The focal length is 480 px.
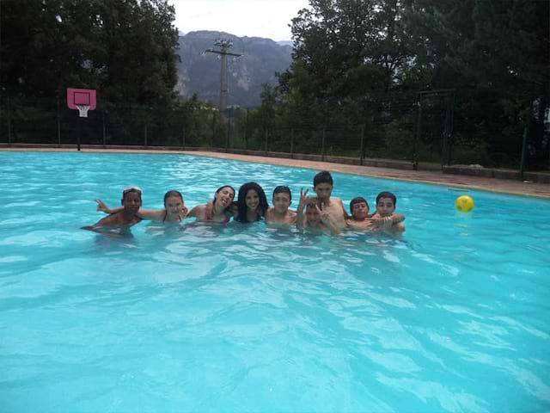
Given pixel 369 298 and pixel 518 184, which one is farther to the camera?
pixel 518 184

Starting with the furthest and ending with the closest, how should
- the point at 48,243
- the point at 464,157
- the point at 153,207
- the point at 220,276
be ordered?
the point at 464,157 > the point at 153,207 > the point at 48,243 > the point at 220,276

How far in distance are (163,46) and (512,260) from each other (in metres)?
26.9

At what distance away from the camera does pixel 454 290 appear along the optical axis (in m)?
4.13

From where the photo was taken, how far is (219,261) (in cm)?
475

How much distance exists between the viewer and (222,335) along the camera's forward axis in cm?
307

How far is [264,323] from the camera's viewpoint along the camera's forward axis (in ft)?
10.8

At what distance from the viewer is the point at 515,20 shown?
11.9m

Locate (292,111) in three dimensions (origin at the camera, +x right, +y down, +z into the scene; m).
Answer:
(0.81, -4.37, 22.27)

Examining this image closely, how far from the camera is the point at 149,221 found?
6270 millimetres

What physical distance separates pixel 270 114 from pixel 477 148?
1105 cm

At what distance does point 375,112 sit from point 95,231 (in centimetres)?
1465

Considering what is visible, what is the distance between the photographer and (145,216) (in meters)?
5.87

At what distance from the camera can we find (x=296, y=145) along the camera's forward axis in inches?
838

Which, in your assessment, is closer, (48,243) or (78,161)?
(48,243)

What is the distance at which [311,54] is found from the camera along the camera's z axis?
28.6 metres

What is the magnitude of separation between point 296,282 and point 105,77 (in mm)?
25449

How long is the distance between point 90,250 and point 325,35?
25881 mm

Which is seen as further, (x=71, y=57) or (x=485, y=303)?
(x=71, y=57)

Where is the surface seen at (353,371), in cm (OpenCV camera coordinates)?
(44, 92, 270)

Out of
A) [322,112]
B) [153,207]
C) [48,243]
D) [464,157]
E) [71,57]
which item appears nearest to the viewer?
[48,243]

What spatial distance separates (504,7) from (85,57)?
20633 mm

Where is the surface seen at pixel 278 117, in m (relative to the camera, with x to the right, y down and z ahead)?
(0.14, -4.21, 22.88)
